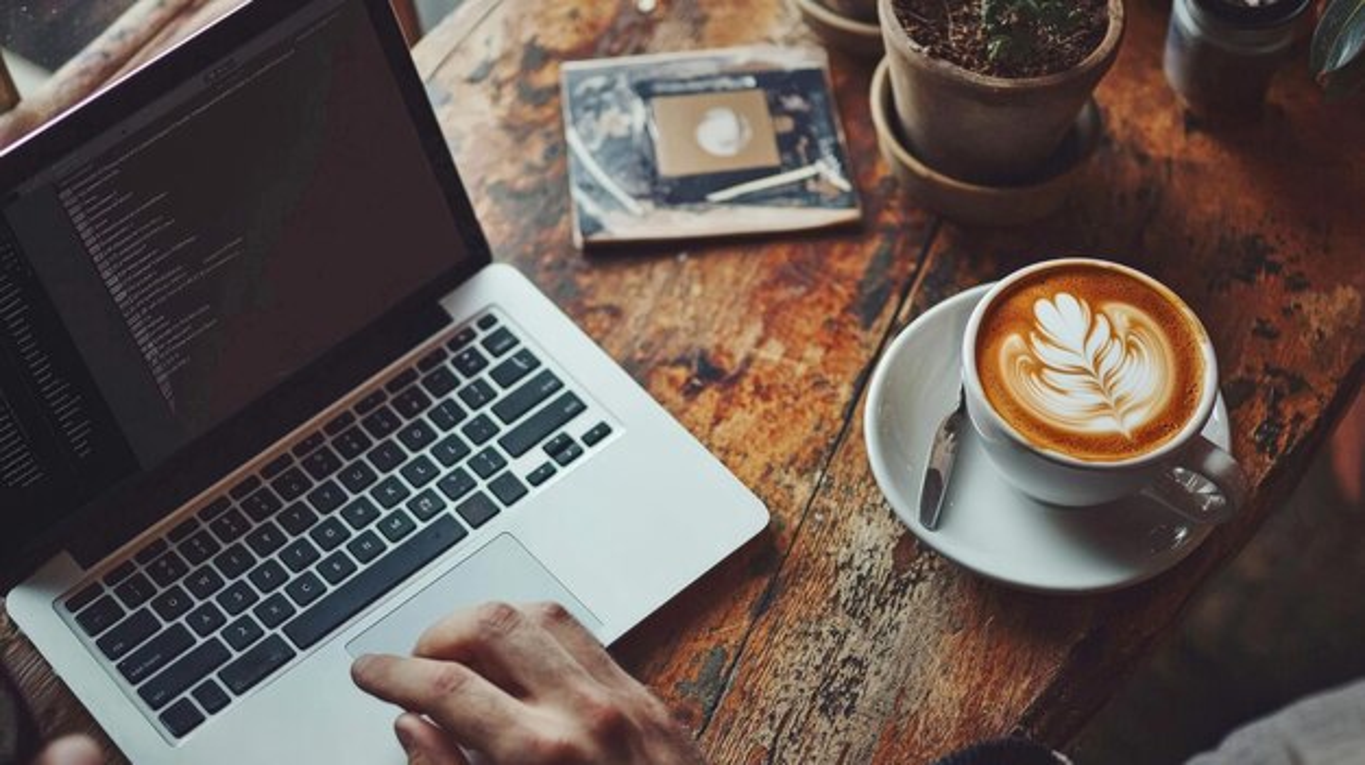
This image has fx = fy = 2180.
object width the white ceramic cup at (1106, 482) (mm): 98
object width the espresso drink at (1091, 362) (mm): 82
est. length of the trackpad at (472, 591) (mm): 93
